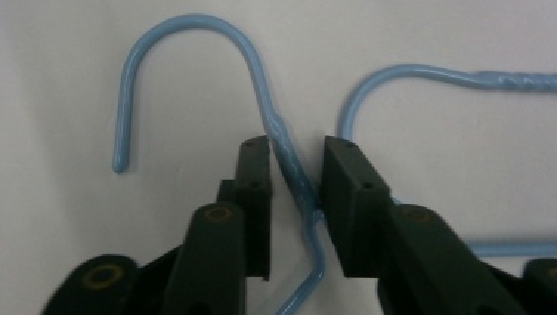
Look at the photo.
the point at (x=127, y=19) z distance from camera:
0.110 meters.
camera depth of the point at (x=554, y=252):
0.112 meters.
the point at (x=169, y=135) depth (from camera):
0.110 meters.
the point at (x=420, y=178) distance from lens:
0.112 meters.
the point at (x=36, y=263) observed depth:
0.109 meters.
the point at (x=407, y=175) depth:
0.112 meters.
